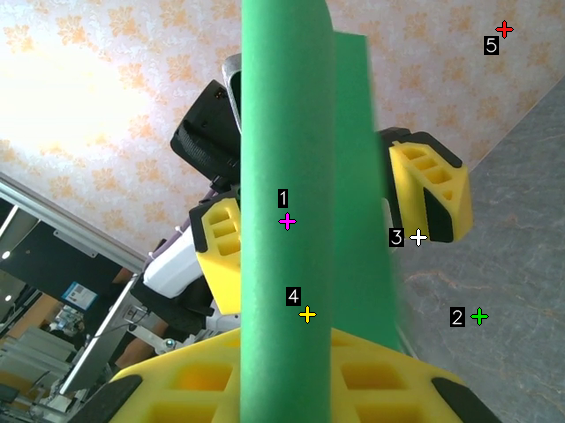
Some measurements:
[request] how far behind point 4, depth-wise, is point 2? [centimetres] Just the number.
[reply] 47.3
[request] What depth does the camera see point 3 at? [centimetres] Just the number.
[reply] 18.9
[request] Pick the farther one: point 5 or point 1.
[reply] point 5
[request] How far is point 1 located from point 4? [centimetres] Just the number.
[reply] 1.4
